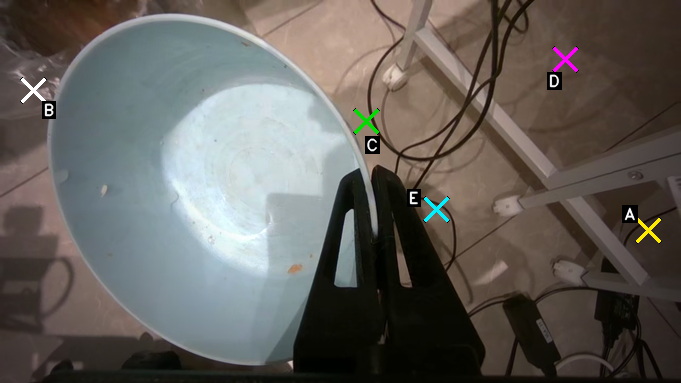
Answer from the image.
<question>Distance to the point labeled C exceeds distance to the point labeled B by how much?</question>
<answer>30.7 cm</answer>
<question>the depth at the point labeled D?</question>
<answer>71.4 cm</answer>
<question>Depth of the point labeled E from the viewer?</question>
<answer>67.0 cm</answer>
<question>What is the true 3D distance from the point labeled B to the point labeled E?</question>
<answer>62.8 cm</answer>
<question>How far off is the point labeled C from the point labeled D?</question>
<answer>44.2 cm</answer>
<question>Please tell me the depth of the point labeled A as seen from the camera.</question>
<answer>66.1 cm</answer>
